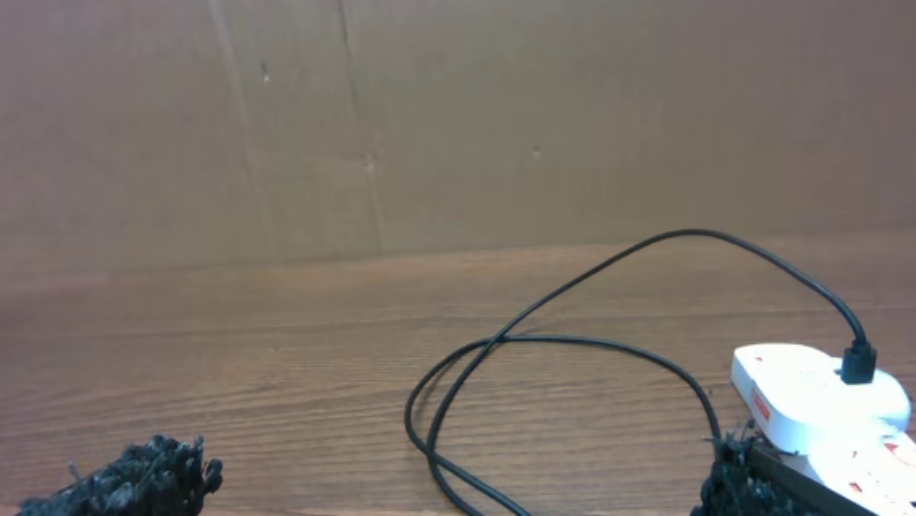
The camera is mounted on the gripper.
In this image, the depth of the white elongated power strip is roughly 10.6 inches.
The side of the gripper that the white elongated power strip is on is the right.
